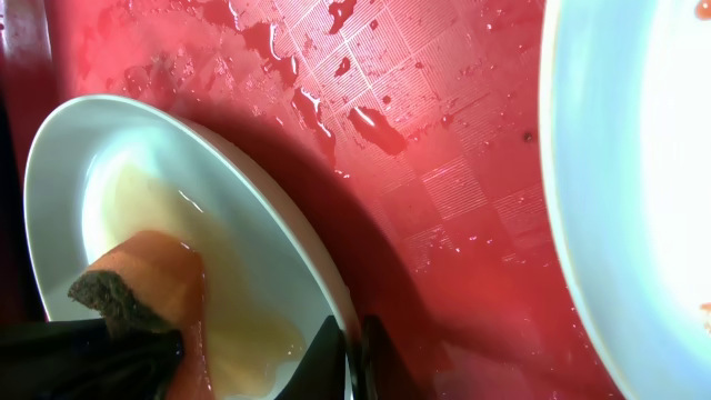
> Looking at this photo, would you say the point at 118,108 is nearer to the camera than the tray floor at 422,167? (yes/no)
No.
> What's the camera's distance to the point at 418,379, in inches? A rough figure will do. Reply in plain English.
Measured from the camera, the point at 418,379 is 4 in away.
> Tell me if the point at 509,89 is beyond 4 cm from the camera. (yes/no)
Yes.
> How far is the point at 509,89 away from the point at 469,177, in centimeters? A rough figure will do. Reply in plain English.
The point at 509,89 and the point at 469,177 sit about 2 cm from each other.
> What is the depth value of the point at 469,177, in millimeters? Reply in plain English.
Relative to the camera, the point at 469,177 sits at a depth of 83 mm.
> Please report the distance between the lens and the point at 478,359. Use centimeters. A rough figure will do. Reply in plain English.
The point at 478,359 sits 9 cm from the camera.
